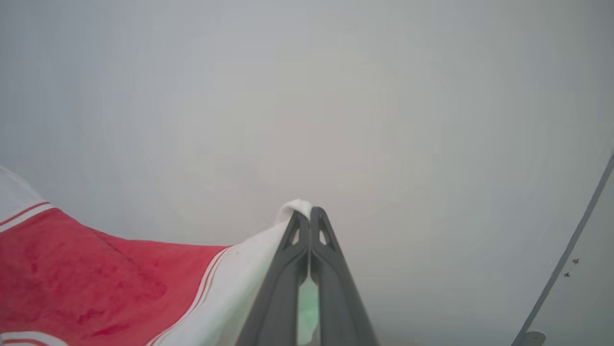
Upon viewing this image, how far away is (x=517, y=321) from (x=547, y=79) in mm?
471

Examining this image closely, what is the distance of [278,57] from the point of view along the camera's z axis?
43.9cm

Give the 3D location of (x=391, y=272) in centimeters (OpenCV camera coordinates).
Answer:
(19.0, 22.4, 53.4)

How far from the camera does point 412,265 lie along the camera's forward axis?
0.510 m

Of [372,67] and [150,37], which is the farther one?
[150,37]

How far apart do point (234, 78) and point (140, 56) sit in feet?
0.788

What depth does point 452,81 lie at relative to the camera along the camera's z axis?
36.5 cm

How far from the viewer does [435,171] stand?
0.422 m

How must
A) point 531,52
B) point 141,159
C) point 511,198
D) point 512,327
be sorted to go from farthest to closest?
point 141,159, point 512,327, point 511,198, point 531,52

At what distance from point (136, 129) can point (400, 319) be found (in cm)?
78.8

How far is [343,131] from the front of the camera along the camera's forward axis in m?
0.451

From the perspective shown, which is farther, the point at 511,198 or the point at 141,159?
the point at 141,159

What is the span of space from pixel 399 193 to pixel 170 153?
0.559 m

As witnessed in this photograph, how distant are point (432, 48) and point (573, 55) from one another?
0.181 metres

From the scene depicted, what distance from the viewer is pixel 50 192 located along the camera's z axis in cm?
78.2

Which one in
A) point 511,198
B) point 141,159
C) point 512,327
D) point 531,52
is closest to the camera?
point 531,52

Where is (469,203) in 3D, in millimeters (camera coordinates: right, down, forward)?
(289, 56, 422)

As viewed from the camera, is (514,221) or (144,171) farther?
(144,171)

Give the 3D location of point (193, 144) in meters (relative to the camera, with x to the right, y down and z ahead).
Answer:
(-0.275, -0.067, 0.578)

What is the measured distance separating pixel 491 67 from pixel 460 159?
0.478ft

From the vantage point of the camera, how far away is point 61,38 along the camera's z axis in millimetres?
535

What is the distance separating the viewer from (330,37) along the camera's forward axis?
0.399m

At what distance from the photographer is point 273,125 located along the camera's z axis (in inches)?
19.40
